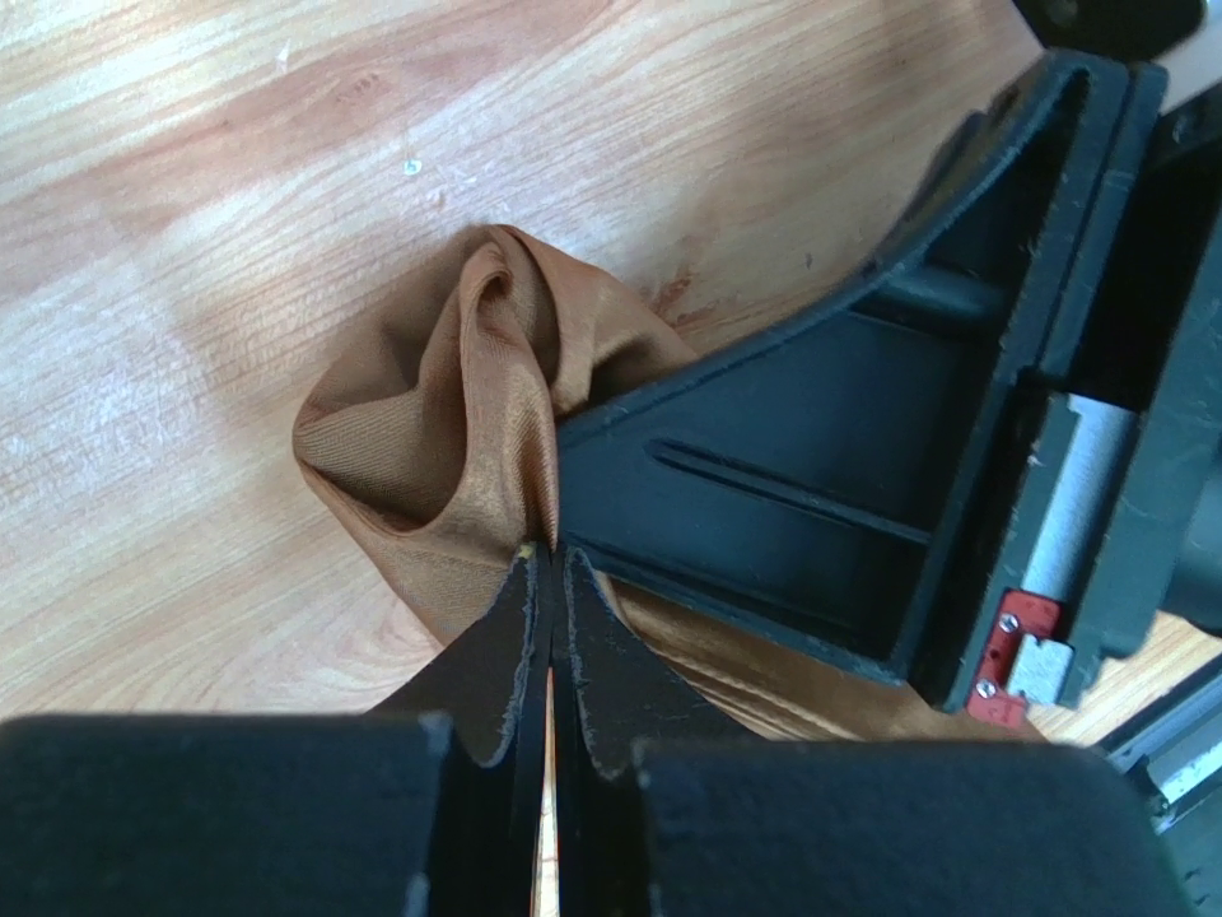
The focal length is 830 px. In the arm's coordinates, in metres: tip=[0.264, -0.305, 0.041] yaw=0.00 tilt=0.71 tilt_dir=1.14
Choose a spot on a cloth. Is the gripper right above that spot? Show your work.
Cloth: pixel (446, 392)
Spot straight below the gripper: (503, 521)
Error right in the picture ~ -0.016 m
Error up in the picture ~ 0.032 m
Picture right, in the arm's axes = (cos(yaw), sin(yaw)) = (cos(0.00), sin(0.00)) = (1.000, 0.000)
Picture up, in the arm's axes = (-sin(yaw), cos(yaw)) = (0.000, 1.000)
Move = error right * picture right + error up * picture up = -0.016 * (1.000, 0.000) + 0.032 * (0.000, 1.000) = (-0.016, 0.032) m
Target = tip + move = (0.264, -0.305) + (-0.016, 0.032) = (0.248, -0.273) m
Distance to move = sqrt((-0.016)**2 + 0.032**2) = 0.036 m
Lined up (within 0.02 m)? 0.036 >= 0.02, so no
